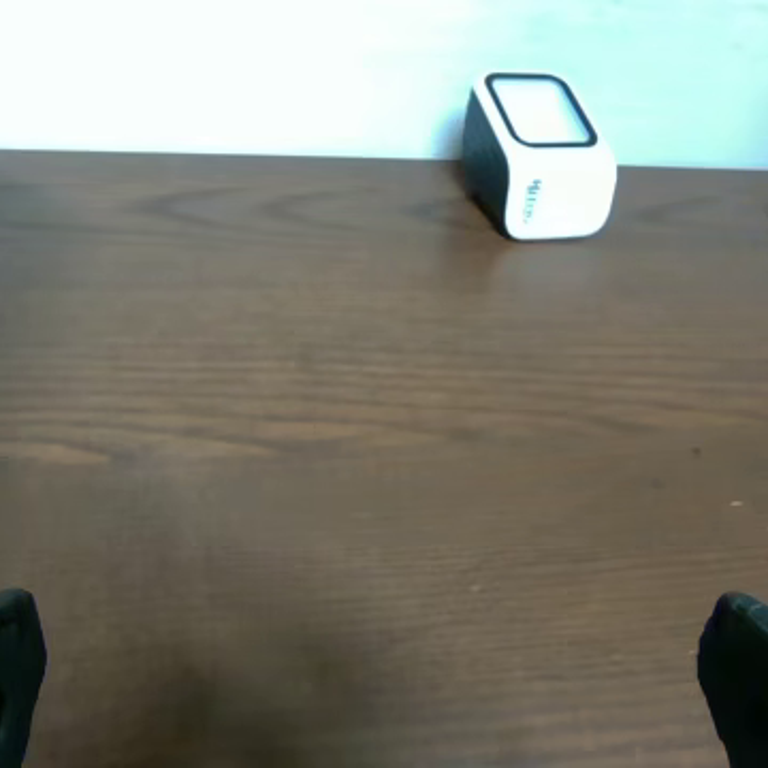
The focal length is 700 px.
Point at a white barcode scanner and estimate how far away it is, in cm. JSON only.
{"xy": [540, 169], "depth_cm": 48.1}
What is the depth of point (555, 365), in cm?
40.2
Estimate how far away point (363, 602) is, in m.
0.271
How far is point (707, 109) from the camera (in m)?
0.637
